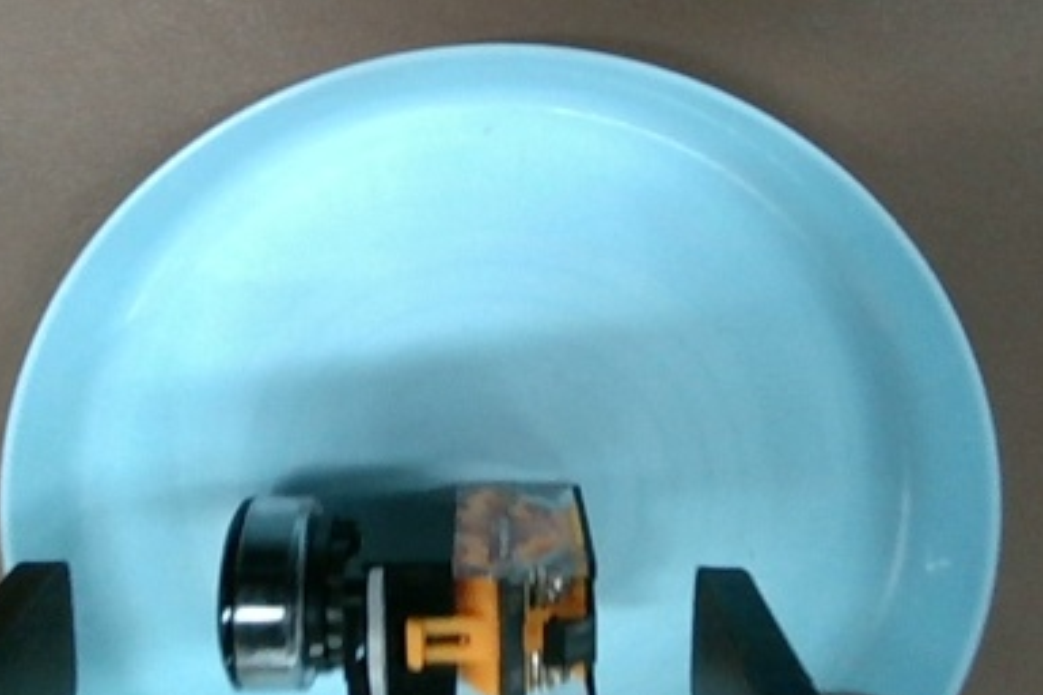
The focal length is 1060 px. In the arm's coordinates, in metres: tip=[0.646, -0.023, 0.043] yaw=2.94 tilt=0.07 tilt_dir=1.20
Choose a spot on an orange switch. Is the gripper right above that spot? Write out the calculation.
Orange switch: at (416, 609)
Going straight down, the gripper lands at: (390, 567)
Gap right in the image ≈ 0.005 m
Gap up in the image ≈ -0.007 m
Image right, in the arm's axes = (cos(yaw), sin(yaw)) = (cos(2.94), sin(2.94)) = (-0.980, 0.200)
Image up, in the arm's axes = (-sin(yaw), cos(yaw)) = (-0.200, -0.980)
Move = gap right · image right + gap up · image up = 0.005 · (-0.980, 0.200) + (-0.007) · (-0.200, -0.980) = (-0.003, 0.008) m
Target = tip + move = (0.646, -0.023) + (-0.003, 0.008) = (0.643, -0.015) m
Distance to move = √((-0.003)² + 0.008²) = 0.009 m
Lined up (within 0.02 m)? 0.009 < 0.02, so yes
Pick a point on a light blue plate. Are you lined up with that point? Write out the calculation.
Light blue plate: at (495, 245)
Going straight down, the gripper lands at: (390, 567)
Gap right in the image ≈ 0.020 m
Gap up in the image ≈ 0.052 m
Image right, in the arm's axes = (cos(yaw), sin(yaw)) = (cos(2.94), sin(2.94)) = (-0.980, 0.200)
Image up, in the arm's axes = (-sin(yaw), cos(yaw)) = (-0.200, -0.980)
Move = gap right · image right + gap up · image up = 0.020 · (-0.980, 0.200) + 0.052 · (-0.200, -0.980) = (-0.030, -0.047) m
Target = tip + move = (0.646, -0.023) + (-0.030, -0.047) = (0.616, -0.070) m
Distance to move = √((-0.030)² + (-0.047)²) = 0.056 m
Lined up (within 0.02 m)? 0.056 ≥ 0.02, so no
